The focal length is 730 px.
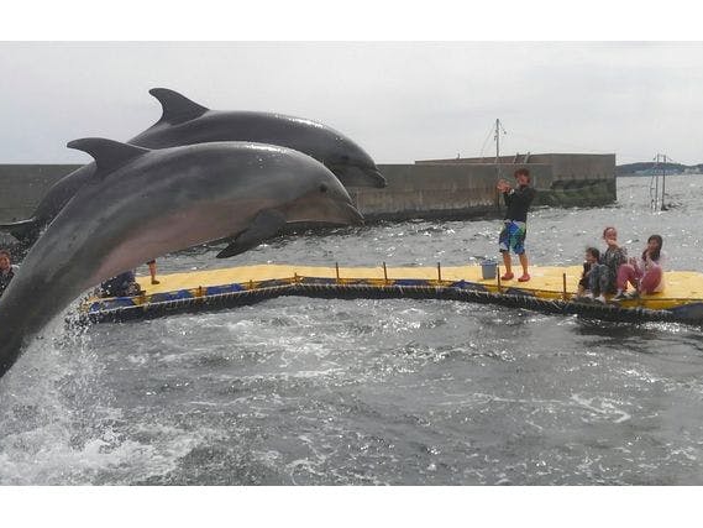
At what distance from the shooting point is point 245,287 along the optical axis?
52.4ft

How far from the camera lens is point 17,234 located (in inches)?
232

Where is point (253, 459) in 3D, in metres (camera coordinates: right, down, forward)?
(-1.02, 2.04, 7.63)

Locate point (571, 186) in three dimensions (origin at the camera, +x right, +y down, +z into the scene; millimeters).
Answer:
(19742, -6988, 65777)

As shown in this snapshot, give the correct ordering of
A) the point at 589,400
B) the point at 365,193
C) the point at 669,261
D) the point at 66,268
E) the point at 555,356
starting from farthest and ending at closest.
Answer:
the point at 365,193 > the point at 669,261 > the point at 555,356 > the point at 589,400 > the point at 66,268

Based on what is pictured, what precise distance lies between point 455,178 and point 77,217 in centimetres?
4843

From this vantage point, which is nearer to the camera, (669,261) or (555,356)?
(555,356)

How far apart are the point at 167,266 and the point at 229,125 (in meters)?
22.7

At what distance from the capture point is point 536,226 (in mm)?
42928

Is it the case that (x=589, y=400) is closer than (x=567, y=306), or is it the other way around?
(x=589, y=400)

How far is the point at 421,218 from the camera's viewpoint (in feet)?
162

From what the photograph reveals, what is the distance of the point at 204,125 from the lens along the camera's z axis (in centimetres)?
590

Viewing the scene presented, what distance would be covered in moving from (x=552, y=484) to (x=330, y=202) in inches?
138

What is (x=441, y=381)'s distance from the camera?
33.4 feet

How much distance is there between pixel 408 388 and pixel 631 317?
5.11 m

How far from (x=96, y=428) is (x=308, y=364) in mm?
3525

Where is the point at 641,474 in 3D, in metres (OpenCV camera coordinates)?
(2.76, 2.00, 6.97)

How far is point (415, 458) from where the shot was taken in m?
7.54

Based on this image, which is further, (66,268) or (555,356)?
(555,356)

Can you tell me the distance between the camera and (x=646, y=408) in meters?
8.76

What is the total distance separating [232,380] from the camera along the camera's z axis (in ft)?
34.6

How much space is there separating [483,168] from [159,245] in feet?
168

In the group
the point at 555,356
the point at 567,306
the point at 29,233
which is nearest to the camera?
the point at 29,233
